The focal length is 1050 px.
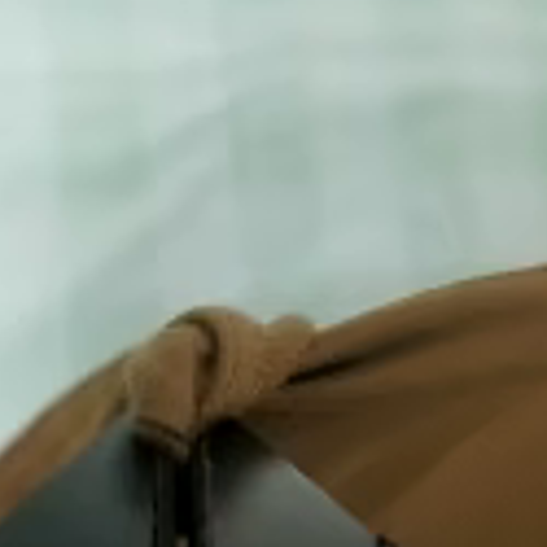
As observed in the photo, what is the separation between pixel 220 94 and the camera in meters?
0.46

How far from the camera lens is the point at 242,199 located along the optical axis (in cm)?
45.2

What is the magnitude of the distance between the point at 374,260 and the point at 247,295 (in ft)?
0.21

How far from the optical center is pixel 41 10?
432mm

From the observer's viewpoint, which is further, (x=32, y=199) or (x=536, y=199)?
(x=536, y=199)

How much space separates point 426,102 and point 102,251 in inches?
6.79

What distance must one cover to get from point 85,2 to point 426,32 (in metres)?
0.16

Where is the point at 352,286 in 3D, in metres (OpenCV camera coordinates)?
(0.034, 0.006, 0.465)

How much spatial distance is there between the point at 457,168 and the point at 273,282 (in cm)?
11.0

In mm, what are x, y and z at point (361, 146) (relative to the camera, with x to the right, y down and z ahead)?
(39, -57, 478)

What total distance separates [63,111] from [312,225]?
118 millimetres

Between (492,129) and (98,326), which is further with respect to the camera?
(492,129)

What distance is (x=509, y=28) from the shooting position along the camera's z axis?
52.0 centimetres

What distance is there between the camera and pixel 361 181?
1.560 feet

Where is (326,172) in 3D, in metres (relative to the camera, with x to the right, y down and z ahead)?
(0.023, -0.045, 0.469)

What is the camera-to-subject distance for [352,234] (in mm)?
469

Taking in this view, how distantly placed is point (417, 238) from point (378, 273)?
0.088 feet

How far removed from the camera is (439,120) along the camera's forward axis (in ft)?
1.63

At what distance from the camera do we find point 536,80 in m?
0.52

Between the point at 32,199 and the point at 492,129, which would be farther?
the point at 492,129

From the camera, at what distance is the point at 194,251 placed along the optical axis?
439 mm
